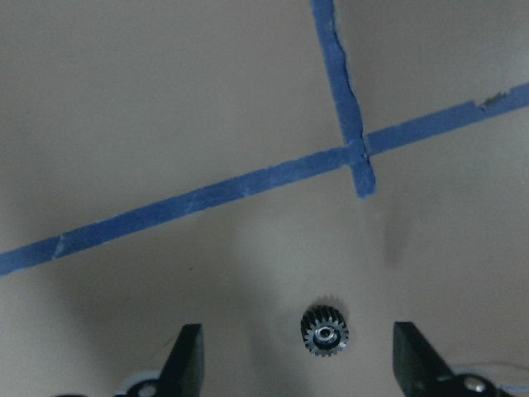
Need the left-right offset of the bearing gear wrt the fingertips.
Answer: 0.015 m to the right
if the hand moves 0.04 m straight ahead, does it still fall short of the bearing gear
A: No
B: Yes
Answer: A: No
